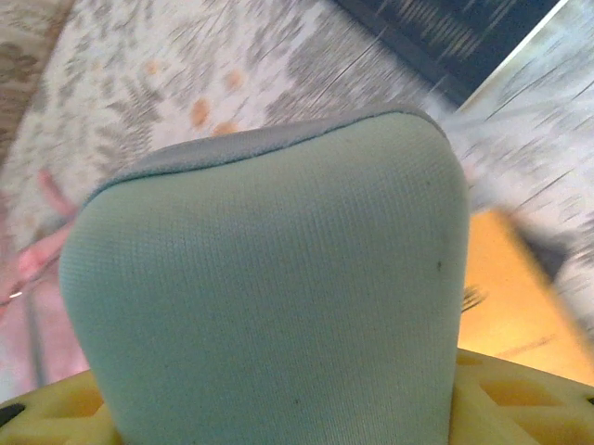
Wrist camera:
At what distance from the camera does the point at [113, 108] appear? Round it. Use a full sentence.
The point at [113, 108] is at a depth of 0.39 meters.
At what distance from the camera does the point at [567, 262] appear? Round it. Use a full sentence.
The point at [567, 262] is at a depth of 0.19 meters.
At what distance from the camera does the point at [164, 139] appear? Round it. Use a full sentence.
The point at [164, 139] is at a depth of 0.35 meters.
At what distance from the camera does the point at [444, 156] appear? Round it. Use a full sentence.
The point at [444, 156] is at a depth of 0.06 meters.
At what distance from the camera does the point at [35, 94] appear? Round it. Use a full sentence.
The point at [35, 94] is at a depth of 0.47 meters.
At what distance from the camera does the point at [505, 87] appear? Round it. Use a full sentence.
The point at [505, 87] is at a depth of 0.20 meters.
